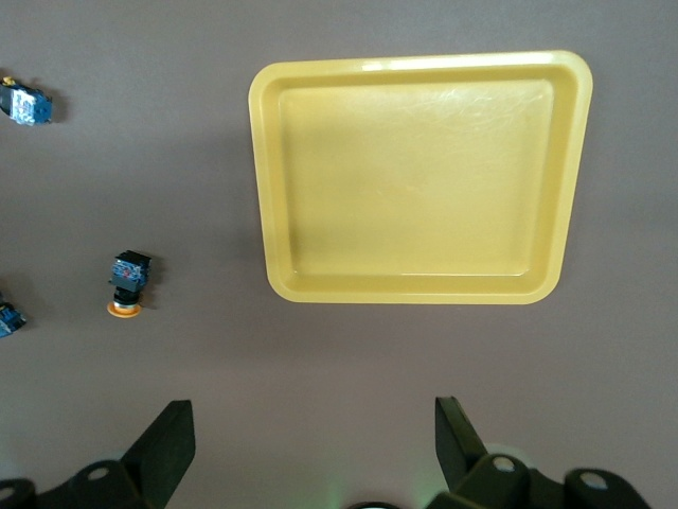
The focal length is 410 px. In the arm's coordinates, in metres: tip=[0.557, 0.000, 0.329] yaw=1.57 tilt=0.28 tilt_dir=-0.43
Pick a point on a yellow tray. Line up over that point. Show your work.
Yellow tray: at (271, 191)
Going straight down, the gripper lands at: (362, 205)
Gap right in the image: about -0.098 m
Gap up in the image: about 0.021 m
Image right, in the arm's axes = (cos(yaw), sin(yaw)) = (cos(1.57), sin(1.57)) = (0.001, 1.000)
Image up, in the arm's axes = (-sin(yaw), cos(yaw)) = (-1.000, 0.001)
Move = gap right * image right + gap up * image up = -0.098 * (0.001, 1.000) + 0.021 * (-1.000, 0.001) = (-0.021, -0.098) m
Goal = tip + move = (0.557, 0.000) + (-0.021, -0.098) = (0.536, -0.098) m
Length of the move = sqrt((-0.021)^2 + (-0.098)^2) = 0.100 m
Already lined up (within 0.02 m)? 0.100 >= 0.02, so no
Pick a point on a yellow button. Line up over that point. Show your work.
Yellow button: at (127, 280)
Going straight down, the gripper lands at: (362, 205)
Gap right in the image: about -0.288 m
Gap up in the image: about -0.090 m
Image right, in the arm's axes = (cos(yaw), sin(yaw)) = (cos(1.57), sin(1.57)) = (0.001, 1.000)
Image up, in the arm's axes = (-sin(yaw), cos(yaw)) = (-1.000, 0.001)
Move = gap right * image right + gap up * image up = -0.288 * (0.001, 1.000) + (-0.090) * (-1.000, 0.001) = (0.090, -0.288) m
Goal = tip + move = (0.557, 0.000) + (0.090, -0.288) = (0.647, -0.288) m
Length of the move = sqrt(0.090^2 + (-0.288)^2) = 0.302 m
Already lined up (within 0.02 m)? 0.302 >= 0.02, so no
